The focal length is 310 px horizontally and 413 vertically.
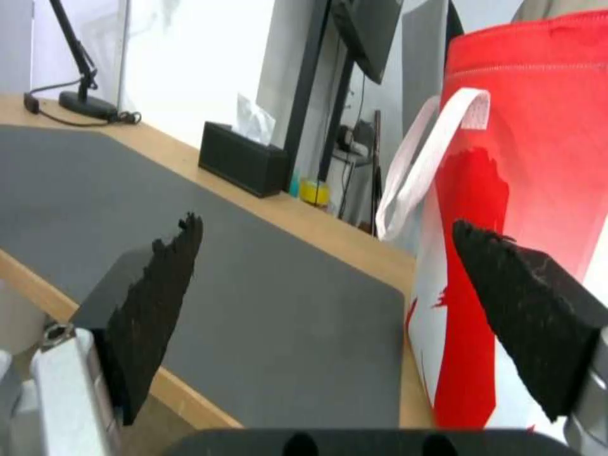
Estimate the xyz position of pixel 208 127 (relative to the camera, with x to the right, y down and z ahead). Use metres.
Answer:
(-0.276, -0.208, 0.858)

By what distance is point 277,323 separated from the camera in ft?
1.359

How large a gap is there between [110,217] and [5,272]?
0.143 meters

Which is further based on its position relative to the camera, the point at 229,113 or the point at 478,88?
the point at 229,113

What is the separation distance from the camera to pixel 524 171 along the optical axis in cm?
22.6

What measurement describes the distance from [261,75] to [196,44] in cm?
23.4

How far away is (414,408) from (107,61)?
125.7 cm

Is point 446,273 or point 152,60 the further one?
point 152,60

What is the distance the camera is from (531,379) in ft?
0.306

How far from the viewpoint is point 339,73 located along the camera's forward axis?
4.815 ft

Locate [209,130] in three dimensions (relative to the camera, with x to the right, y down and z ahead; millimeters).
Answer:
(-275, -203, 866)

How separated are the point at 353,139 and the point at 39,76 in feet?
6.384

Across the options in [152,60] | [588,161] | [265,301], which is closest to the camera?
[588,161]

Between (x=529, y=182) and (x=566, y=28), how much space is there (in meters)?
0.079

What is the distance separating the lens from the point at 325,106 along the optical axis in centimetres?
140.8

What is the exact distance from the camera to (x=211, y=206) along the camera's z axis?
64.6 centimetres

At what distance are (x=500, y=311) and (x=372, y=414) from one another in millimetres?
277

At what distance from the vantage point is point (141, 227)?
483 mm

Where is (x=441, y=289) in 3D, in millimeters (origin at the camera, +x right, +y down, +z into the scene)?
(137, 48, 309)

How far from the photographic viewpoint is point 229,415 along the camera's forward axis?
0.293 meters

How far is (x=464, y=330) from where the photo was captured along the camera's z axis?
0.923 ft

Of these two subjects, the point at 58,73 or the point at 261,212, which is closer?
the point at 261,212

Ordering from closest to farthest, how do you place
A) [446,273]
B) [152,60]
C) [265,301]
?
1. [446,273]
2. [265,301]
3. [152,60]
